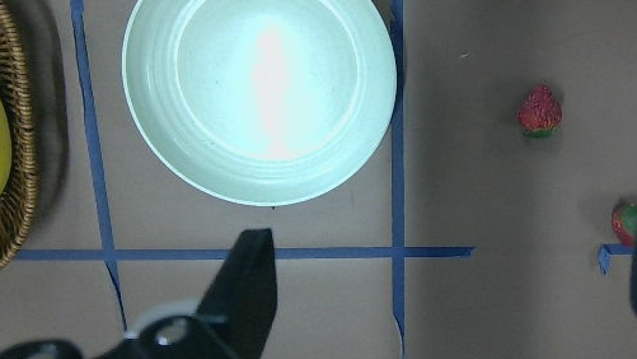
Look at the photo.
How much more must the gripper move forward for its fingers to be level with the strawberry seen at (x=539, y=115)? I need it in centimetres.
around 27.9 centimetres
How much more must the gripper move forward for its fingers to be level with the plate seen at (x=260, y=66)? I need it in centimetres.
around 29.1 centimetres
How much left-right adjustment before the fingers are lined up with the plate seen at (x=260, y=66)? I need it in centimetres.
13.0 centimetres left
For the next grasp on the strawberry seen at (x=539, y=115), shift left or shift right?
right
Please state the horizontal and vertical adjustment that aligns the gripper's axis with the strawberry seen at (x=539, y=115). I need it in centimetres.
7.8 centimetres right, then 3.2 centimetres down
